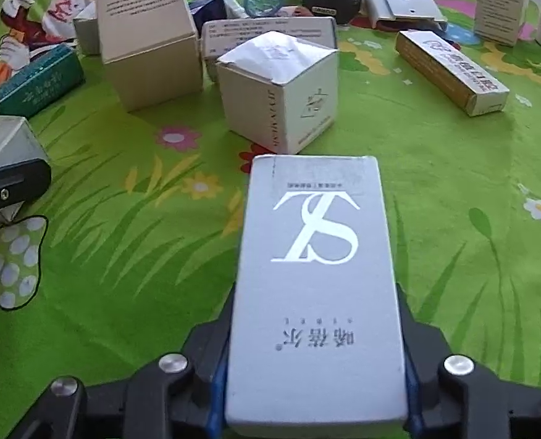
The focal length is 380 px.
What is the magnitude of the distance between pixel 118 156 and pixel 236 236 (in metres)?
0.083

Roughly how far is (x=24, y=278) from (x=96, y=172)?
66mm

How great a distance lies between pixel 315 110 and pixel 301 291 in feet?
0.326

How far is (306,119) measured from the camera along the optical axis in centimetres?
16.5

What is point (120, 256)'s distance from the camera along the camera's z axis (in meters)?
0.148

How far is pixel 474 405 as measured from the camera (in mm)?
61

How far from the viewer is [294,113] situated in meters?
0.156

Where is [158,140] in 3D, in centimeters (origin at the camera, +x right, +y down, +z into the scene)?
(-5.9, -4.0, 19.0)

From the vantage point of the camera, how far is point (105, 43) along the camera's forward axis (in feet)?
0.539

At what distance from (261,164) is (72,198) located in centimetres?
10.6

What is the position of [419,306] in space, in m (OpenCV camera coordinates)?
(0.052, 0.031, 0.124)

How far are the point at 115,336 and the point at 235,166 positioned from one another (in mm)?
92

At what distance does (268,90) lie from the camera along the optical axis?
14.7cm

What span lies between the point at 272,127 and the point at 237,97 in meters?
0.021

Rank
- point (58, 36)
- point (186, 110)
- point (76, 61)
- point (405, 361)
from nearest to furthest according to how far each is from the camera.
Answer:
point (405, 361) → point (186, 110) → point (76, 61) → point (58, 36)

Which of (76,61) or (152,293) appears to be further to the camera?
(76,61)

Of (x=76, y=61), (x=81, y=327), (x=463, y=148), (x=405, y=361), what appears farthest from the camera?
(x=76, y=61)

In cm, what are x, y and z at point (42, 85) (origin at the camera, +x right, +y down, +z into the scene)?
(-15.8, -8.6, 21.4)

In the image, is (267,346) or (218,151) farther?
(218,151)

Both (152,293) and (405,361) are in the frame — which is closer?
(405,361)

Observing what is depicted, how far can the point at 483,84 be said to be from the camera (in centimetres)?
17.8

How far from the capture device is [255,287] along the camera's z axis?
9.7 centimetres

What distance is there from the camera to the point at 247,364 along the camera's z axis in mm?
86
